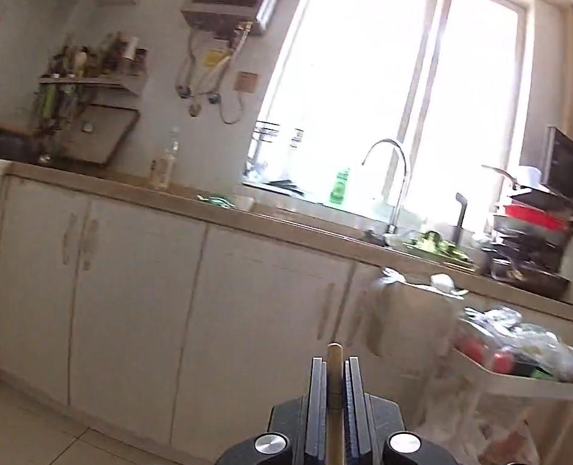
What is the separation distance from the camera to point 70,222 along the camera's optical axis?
3.167ft

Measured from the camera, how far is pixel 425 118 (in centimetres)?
153.9

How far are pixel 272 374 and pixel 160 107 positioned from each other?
1.19 metres

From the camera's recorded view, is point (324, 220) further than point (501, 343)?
Yes

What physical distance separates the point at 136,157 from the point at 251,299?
0.93m

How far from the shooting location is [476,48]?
1.52m

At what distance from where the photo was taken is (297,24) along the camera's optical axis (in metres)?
1.54

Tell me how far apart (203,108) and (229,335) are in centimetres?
98.3

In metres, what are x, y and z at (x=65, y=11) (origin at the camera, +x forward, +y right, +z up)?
(1.377, -1.114, 1.114)

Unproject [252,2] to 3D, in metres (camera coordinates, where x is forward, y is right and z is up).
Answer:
(1.314, -0.160, 0.932)

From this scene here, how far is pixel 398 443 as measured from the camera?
70 millimetres

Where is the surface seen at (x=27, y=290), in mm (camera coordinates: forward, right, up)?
(983, -832, -156)

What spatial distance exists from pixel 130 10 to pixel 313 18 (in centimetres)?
89.8

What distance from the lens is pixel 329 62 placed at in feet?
5.18

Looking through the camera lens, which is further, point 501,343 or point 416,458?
point 501,343

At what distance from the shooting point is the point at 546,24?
4.509ft

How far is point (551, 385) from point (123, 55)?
6.073 ft

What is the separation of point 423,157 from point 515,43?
87.4cm

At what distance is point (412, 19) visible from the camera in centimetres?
155.9

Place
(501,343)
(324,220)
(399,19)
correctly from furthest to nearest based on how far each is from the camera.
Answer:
1. (399,19)
2. (324,220)
3. (501,343)

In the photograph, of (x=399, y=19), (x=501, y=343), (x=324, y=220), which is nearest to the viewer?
(x=501, y=343)

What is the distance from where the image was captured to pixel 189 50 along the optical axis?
148.3cm

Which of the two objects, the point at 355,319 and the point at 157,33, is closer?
the point at 355,319
